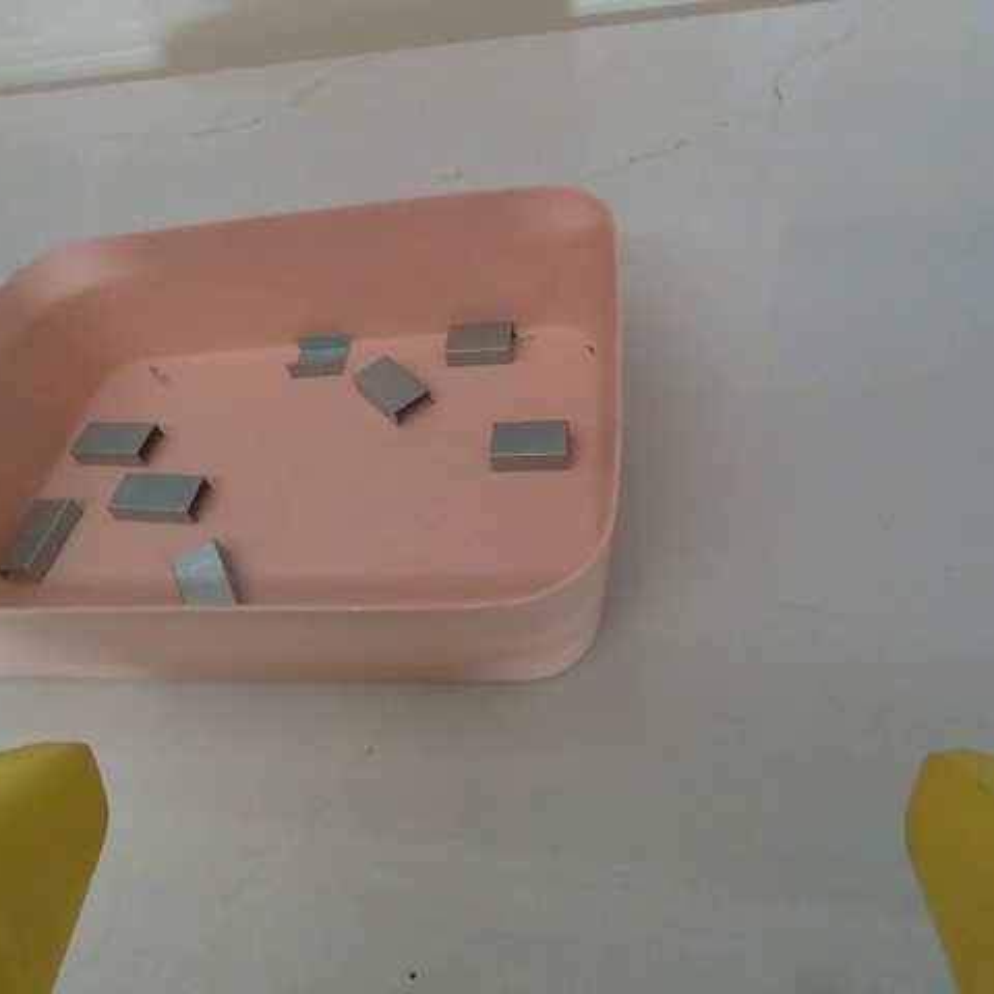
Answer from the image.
the salmon-pink tray @ (x=290, y=638) left-right offset: 4.1 centimeters to the left
